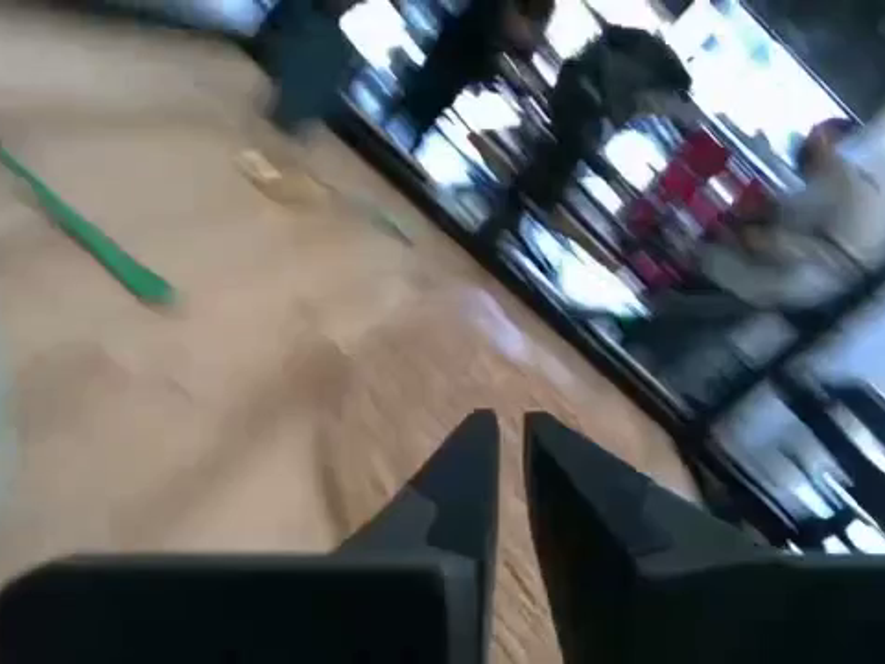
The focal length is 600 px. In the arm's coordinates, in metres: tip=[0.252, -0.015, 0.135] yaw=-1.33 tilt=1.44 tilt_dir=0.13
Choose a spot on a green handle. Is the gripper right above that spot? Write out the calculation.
Green handle: at (146, 284)
Spot straight below the gripper: below the image
Error right in the image ≈ -0.096 m
Error up in the image ≈ 0.189 m
Image right, in the arm's axes = (cos(yaw), sin(yaw)) = (cos(-1.33), sin(-1.33)) = (0.238, -0.971)
Image up, in the arm's axes = (-sin(yaw), cos(yaw)) = (0.971, 0.238)
Move = error right × image right + error up × image up = -0.096 × (0.238, -0.971) + 0.189 × (0.971, 0.238) = (0.161, 0.138) m
Goal = tip + move = (0.252, -0.015) + (0.161, 0.138) = (0.413, 0.123) m
Distance to move = √(0.161² + 0.138²) = 0.212 m
Lined up (within 0.02 m)? 0.212 ≥ 0.02, so no
